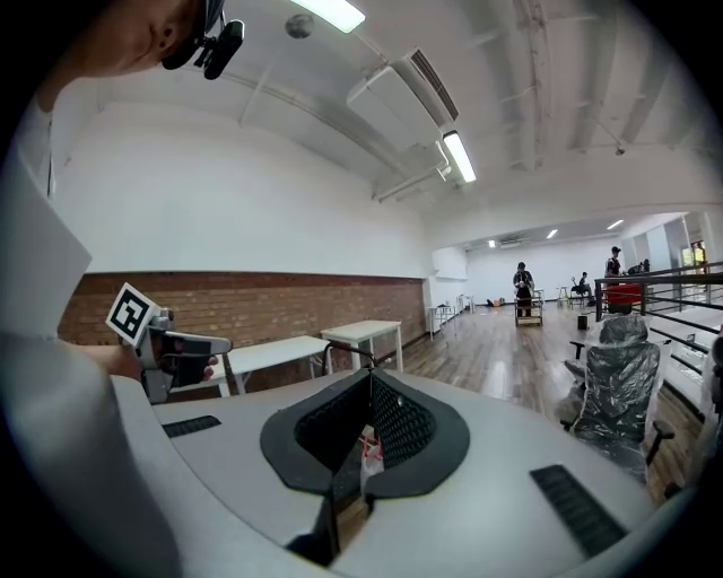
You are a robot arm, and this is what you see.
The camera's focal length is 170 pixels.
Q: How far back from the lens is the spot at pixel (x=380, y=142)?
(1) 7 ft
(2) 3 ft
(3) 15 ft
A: (1) 7 ft
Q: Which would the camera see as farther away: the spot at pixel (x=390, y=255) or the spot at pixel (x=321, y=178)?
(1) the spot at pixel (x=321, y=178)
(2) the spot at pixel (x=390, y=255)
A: (2) the spot at pixel (x=390, y=255)
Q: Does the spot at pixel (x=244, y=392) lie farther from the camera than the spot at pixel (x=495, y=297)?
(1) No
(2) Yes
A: (1) No
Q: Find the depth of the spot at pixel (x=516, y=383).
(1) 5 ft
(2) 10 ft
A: (1) 5 ft
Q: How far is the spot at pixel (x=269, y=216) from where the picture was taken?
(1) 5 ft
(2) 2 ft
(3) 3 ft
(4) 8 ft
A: (1) 5 ft
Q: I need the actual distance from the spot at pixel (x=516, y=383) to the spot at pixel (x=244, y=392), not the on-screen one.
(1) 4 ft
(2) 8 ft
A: (2) 8 ft
